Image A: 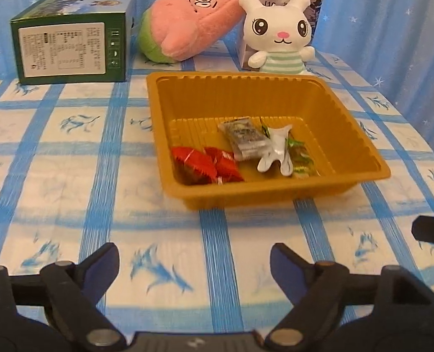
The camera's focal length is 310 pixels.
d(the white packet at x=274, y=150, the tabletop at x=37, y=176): 292 millimeters
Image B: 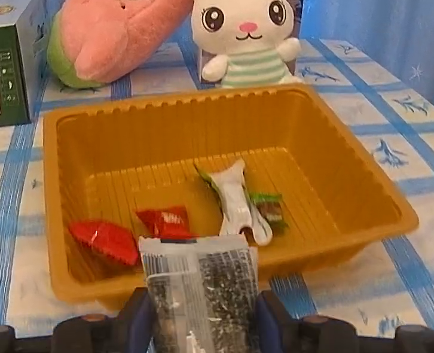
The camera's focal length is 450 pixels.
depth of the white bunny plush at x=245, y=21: 482 millimeters
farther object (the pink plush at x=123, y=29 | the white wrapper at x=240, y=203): the pink plush
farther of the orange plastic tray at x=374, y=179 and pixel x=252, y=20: pixel x=252, y=20
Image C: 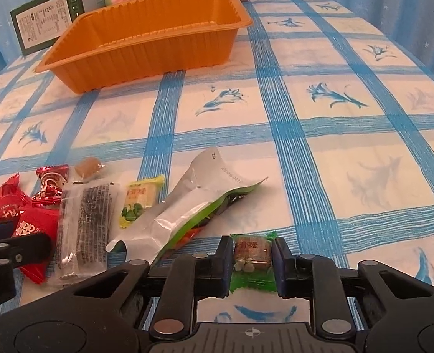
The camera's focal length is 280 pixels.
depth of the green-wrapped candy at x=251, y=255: 132 millimeters
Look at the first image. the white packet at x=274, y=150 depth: 385 millimeters
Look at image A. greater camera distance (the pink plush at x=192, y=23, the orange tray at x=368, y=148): the pink plush
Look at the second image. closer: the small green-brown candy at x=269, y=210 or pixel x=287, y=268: pixel x=287, y=268
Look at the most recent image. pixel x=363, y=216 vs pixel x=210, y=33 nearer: pixel x=363, y=216
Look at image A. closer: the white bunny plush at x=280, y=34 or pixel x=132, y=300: pixel x=132, y=300
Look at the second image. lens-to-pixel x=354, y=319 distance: 319 millimeters
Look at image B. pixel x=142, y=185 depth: 421 millimeters
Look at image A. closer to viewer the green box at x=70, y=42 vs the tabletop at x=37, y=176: the tabletop
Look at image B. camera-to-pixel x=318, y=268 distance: 355 millimeters
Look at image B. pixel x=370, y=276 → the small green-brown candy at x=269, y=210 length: 105 millimeters
